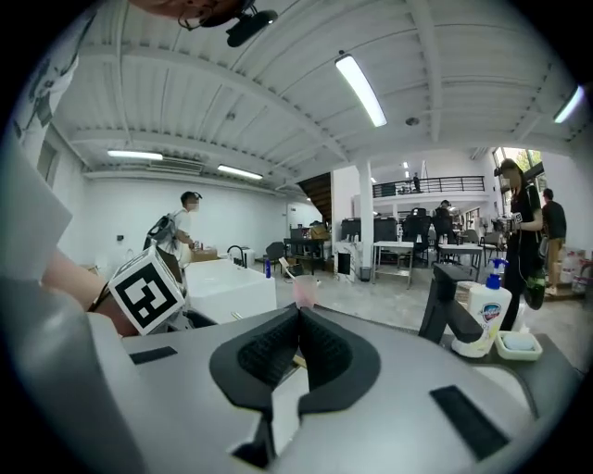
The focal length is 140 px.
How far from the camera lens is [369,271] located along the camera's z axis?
2.892 meters

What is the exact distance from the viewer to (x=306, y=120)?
2005mm

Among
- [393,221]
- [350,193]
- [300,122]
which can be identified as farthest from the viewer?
[350,193]

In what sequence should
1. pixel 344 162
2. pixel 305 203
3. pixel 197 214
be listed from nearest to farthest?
pixel 344 162
pixel 197 214
pixel 305 203

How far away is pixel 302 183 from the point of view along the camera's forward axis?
4.886m

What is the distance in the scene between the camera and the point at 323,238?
4.153 meters

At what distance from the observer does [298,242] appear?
4.184 metres

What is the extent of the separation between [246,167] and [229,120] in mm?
1870

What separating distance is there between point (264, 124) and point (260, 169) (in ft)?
5.269

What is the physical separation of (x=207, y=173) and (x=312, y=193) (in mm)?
3767

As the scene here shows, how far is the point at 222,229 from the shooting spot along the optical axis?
4442 mm

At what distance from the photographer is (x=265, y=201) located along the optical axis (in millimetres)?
5569

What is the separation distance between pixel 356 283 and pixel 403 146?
10.696 feet

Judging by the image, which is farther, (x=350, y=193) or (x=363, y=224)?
(x=350, y=193)

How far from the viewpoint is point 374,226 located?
316.9cm

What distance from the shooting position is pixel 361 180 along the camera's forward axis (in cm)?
303.8

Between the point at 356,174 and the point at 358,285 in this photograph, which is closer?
the point at 358,285

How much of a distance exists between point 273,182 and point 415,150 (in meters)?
4.575

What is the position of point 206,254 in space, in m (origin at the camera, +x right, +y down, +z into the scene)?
(-2.288, 0.409, 3.073)

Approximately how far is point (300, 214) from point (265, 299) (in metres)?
5.347

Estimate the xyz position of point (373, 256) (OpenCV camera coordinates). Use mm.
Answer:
(1681, 434, 2900)

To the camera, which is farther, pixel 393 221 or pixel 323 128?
pixel 393 221

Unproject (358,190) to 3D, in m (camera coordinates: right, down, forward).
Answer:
(2.285, -1.830, 5.003)
